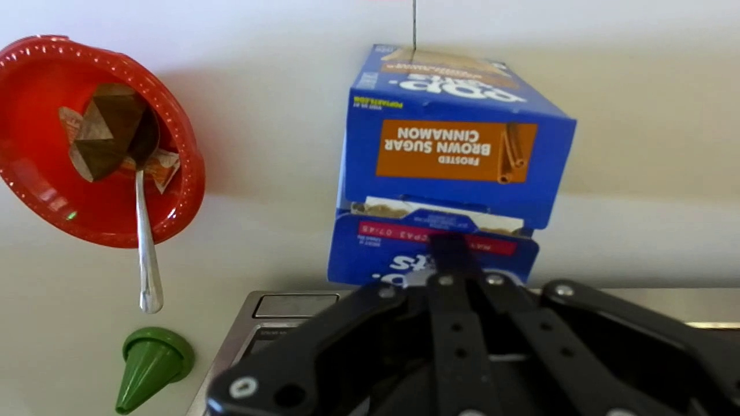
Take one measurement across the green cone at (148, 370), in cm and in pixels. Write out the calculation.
Actual span ~ 6.2 cm
Edges: (127, 337), (161, 389)
Span in pixels = sqrt((161 - 127)**2 + (389 - 337)**2) = 62 px
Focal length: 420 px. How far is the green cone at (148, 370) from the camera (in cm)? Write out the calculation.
Depth = focal length * actual span / span in pixels = 420 * 6.2 / 62 = 42.0 cm
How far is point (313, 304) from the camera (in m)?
0.34
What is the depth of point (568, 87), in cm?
28.9
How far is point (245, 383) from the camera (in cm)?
8.6
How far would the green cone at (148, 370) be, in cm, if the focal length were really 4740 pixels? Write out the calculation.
Depth = focal length * actual span / span in pixels = 4740 * 6.2 / 62 = 474.0 cm
